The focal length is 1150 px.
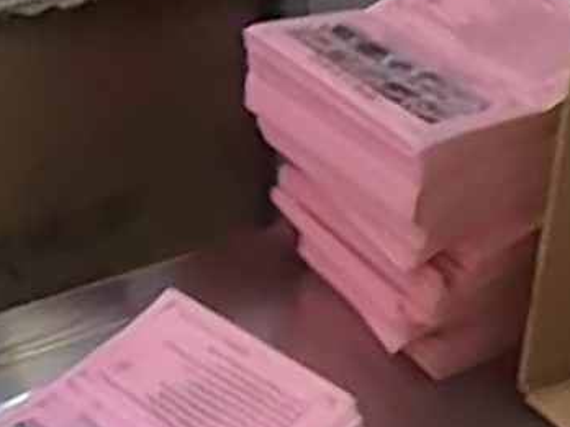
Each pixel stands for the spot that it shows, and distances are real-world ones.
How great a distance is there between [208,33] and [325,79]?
31.1cm

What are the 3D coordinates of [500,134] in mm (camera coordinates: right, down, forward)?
(98, -36, 528)

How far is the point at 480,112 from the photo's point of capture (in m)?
0.529

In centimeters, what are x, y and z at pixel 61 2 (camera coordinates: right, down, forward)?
(-14.7, -13.8, 78.5)

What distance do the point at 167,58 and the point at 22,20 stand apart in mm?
107

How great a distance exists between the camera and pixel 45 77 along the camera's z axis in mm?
805

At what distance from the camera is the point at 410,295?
560mm

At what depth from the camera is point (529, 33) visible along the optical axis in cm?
58.6

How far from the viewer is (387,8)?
0.612 meters

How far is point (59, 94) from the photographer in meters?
0.817

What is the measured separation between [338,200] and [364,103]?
0.057 meters

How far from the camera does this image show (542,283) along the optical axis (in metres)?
0.552

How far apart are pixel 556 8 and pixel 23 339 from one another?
0.323 meters

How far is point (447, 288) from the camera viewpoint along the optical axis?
56.5 centimetres

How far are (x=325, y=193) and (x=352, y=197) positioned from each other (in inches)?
0.91

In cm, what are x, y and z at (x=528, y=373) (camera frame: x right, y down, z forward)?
(12.4, 8.1, 57.8)

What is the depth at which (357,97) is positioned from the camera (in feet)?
1.740

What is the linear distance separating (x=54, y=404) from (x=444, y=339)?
19.9 cm
